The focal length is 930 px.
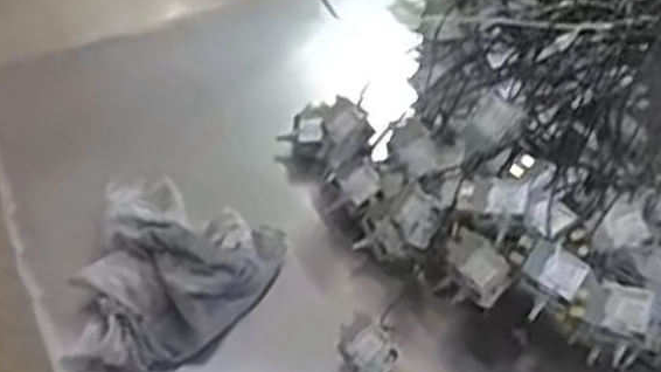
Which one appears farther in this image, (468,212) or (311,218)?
(311,218)

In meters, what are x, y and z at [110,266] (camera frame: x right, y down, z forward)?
(-0.181, 0.066, 0.764)

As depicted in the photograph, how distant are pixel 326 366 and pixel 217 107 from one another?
0.529 m

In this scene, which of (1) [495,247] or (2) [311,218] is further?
(2) [311,218]

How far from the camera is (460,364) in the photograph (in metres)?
0.768

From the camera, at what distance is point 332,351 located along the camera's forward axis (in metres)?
0.733

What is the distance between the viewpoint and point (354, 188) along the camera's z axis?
2.640 feet

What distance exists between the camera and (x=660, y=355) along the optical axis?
71.0cm

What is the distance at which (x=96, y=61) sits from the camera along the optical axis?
1.077 m

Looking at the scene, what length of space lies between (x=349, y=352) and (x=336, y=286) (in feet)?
0.336

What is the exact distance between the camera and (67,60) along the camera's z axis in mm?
1053

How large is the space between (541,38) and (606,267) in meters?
0.278

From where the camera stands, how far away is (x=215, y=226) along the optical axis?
31.42 inches

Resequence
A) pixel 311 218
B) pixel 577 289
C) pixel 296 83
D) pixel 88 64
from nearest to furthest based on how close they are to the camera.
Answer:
pixel 577 289, pixel 311 218, pixel 88 64, pixel 296 83

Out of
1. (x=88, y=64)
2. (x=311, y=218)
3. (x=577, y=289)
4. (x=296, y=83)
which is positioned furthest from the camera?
(x=296, y=83)

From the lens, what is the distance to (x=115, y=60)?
109.1 cm

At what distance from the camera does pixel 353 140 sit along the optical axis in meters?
0.795

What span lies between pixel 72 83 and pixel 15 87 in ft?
0.246

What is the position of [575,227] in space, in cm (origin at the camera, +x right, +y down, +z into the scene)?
(18.7, 3.2, 70.9)

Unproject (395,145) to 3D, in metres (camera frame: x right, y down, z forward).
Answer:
(0.055, -0.034, 0.791)

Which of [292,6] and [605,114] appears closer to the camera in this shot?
[605,114]

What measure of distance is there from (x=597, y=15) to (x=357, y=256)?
1.080 feet

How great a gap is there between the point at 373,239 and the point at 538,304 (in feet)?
0.541
